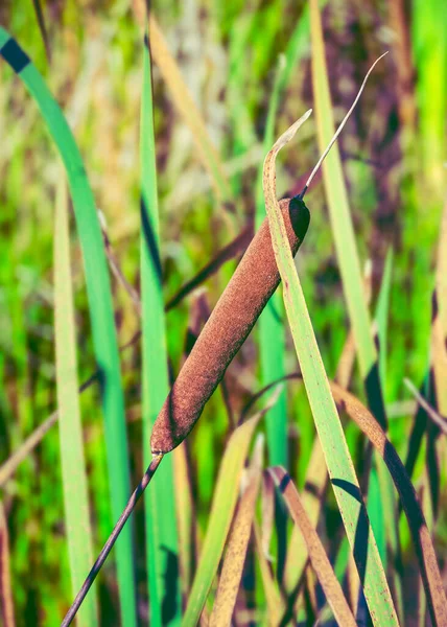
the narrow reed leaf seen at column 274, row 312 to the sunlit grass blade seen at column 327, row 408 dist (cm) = 19.6
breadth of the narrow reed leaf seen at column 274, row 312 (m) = 0.015
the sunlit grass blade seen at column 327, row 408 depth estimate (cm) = 42.7
